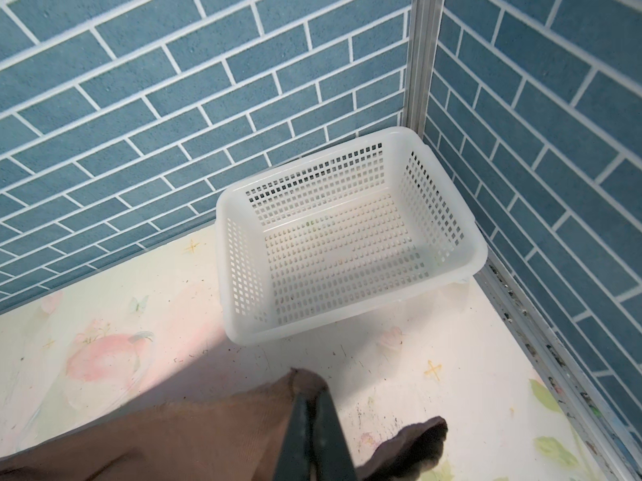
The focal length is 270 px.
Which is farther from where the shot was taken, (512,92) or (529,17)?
(512,92)

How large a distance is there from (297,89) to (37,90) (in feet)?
1.140

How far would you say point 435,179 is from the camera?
405 mm

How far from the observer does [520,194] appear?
1.261 feet

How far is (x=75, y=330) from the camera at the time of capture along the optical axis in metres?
0.519

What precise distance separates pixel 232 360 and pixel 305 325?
18.3 centimetres

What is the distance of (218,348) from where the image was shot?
0.449 m

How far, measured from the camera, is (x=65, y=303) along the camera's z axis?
55.6 cm

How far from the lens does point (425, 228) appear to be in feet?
1.505

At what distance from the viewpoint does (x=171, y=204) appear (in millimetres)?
543

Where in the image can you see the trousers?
(189, 433)

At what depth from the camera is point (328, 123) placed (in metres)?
0.527

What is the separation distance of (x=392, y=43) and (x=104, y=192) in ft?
1.803

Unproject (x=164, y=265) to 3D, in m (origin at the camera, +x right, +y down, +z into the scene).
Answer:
(-0.328, 0.051, 0.553)

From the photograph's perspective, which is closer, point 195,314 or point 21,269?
point 195,314

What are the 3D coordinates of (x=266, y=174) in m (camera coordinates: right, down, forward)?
(-0.094, -0.105, 0.470)

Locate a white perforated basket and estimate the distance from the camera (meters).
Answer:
(243,271), 0.440 meters

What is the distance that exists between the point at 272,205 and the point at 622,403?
1.815 feet

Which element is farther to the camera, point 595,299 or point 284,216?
point 284,216
